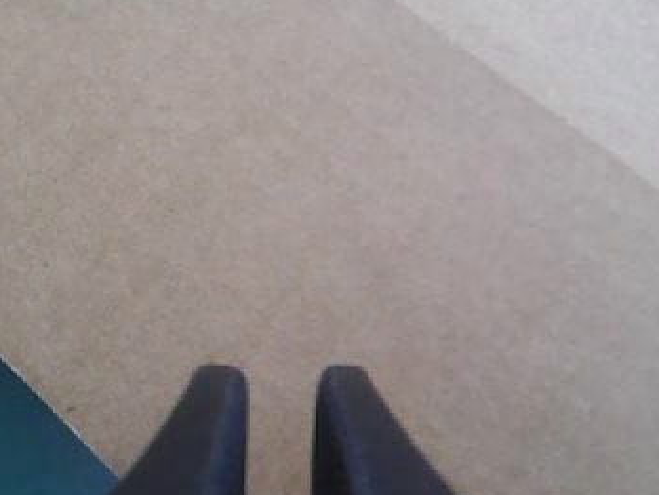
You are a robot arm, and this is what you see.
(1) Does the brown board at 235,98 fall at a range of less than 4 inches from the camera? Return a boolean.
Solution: false
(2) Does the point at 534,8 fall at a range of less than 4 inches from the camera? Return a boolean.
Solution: false
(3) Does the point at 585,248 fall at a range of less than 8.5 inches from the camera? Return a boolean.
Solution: true
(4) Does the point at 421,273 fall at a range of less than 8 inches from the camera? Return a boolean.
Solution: true
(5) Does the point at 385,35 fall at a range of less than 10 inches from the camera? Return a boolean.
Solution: true
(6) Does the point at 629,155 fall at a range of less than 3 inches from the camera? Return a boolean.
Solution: false
